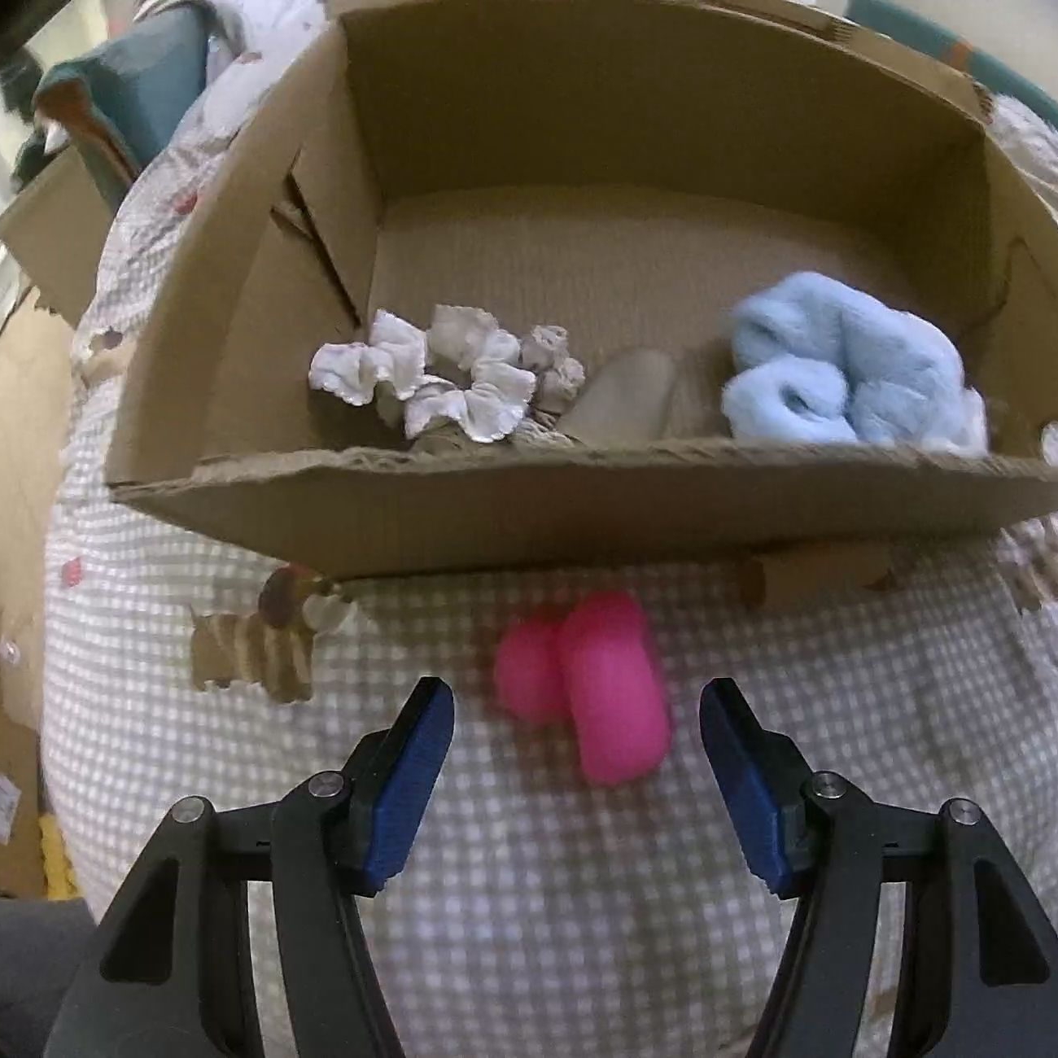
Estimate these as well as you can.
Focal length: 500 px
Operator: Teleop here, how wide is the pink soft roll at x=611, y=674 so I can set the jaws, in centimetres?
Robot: 2.2 cm
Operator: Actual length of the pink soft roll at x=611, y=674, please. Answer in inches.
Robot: Looks like 1.8 in.
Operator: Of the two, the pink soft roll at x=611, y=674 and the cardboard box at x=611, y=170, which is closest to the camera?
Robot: The pink soft roll, I think.
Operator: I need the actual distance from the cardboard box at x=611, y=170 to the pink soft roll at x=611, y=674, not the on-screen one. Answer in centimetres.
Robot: 21.4 cm
